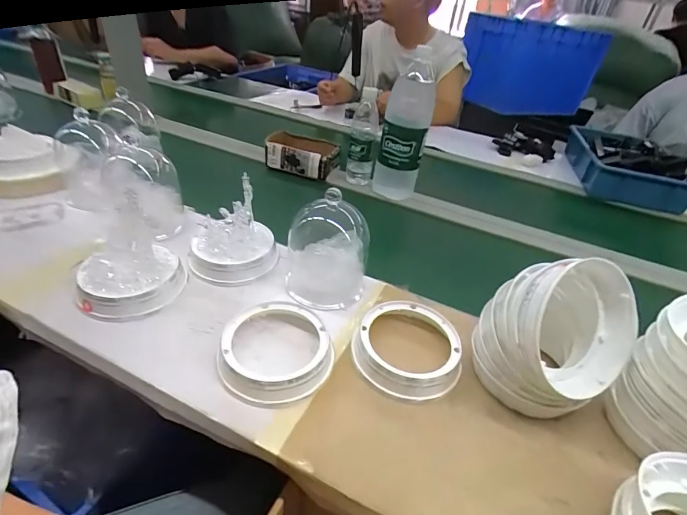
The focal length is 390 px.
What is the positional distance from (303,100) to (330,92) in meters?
0.192

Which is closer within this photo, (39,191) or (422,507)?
(422,507)

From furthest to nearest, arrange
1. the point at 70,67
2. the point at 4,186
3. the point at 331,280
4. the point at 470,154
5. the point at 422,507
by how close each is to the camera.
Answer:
1. the point at 70,67
2. the point at 470,154
3. the point at 4,186
4. the point at 331,280
5. the point at 422,507

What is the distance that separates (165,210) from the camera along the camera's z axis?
28.72 inches

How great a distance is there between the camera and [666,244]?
108.7 cm

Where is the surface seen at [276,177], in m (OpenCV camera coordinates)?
(-0.172, -0.206, 0.989)

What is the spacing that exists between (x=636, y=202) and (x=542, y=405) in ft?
2.739

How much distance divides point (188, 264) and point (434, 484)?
487 mm

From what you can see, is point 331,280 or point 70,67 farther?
point 70,67

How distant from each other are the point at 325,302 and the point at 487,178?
704mm

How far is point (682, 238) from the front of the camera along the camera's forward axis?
1.062 meters

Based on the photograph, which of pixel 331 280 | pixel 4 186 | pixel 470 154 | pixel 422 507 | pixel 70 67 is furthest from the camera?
pixel 70 67

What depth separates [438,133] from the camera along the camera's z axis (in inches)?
45.61

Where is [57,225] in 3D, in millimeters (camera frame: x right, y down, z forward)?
(-540, -61, 726)

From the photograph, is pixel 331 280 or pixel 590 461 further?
pixel 331 280

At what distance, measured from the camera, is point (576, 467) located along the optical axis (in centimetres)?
44.2

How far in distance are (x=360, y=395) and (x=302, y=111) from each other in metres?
1.173

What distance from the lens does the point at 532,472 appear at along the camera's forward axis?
0.435 metres

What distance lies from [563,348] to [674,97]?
3.920ft

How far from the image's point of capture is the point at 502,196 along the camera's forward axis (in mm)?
1109

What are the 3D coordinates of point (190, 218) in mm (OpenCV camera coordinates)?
(-294, -76, 737)

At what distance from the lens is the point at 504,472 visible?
43.2cm

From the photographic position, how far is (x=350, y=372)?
1.664 ft
